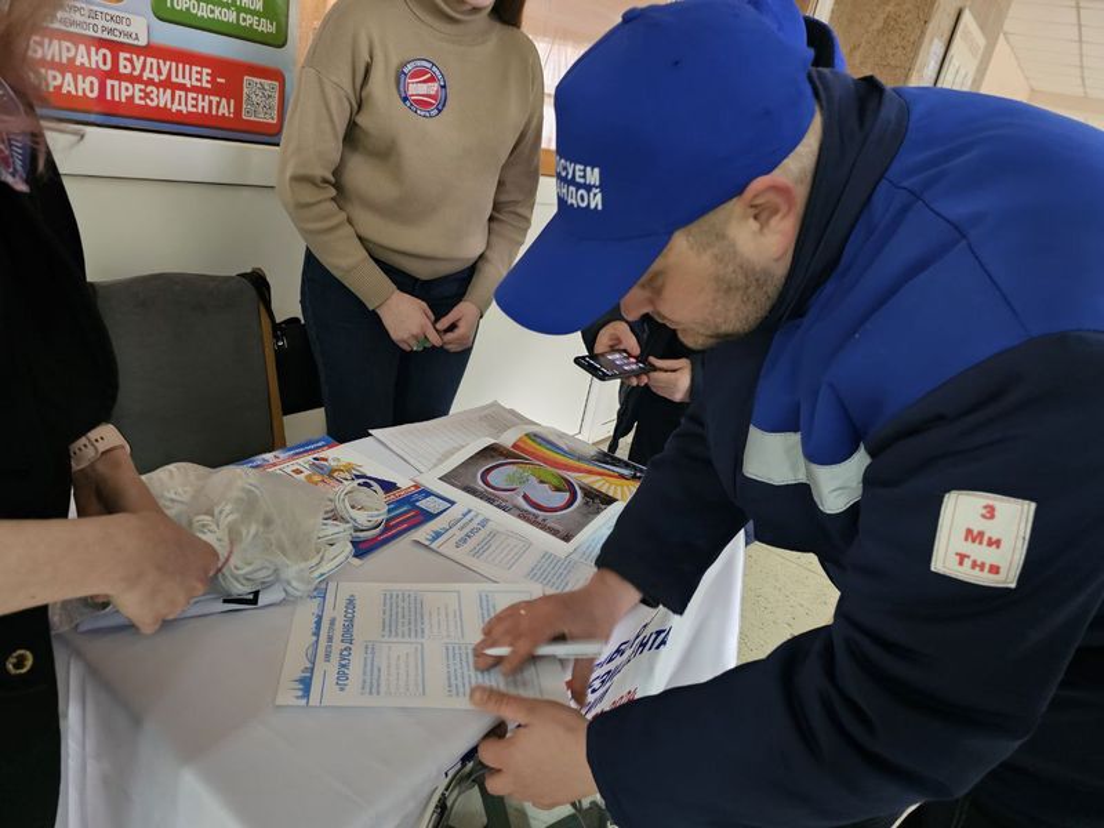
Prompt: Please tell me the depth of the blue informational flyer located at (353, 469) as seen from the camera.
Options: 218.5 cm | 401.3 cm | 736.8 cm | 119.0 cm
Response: 119.0 cm

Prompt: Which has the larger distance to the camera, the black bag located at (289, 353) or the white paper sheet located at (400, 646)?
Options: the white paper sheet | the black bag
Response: the black bag

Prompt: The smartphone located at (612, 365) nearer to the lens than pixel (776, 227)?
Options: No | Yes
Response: No

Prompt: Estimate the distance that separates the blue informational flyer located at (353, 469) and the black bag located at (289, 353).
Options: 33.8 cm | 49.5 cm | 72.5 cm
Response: 49.5 cm

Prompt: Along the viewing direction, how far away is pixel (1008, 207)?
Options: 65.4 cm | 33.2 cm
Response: 65.4 cm

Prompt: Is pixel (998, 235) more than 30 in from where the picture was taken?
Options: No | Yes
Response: No

